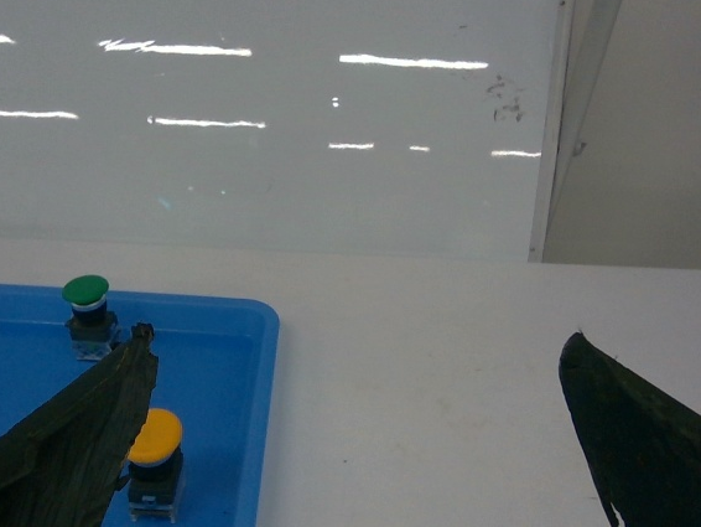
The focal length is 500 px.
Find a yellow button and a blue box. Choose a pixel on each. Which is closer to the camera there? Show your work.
Yellow button: at (154, 434), depth ≈ 30.4 cm
Blue box: at (261, 403), depth ≈ 38.8 cm
Comparison: 30.4 < 38.8
Closer: yellow button
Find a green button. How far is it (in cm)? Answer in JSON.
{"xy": [86, 292], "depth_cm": 42.1}
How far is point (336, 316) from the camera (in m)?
0.533
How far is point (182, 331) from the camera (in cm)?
49.1
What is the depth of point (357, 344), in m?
0.499
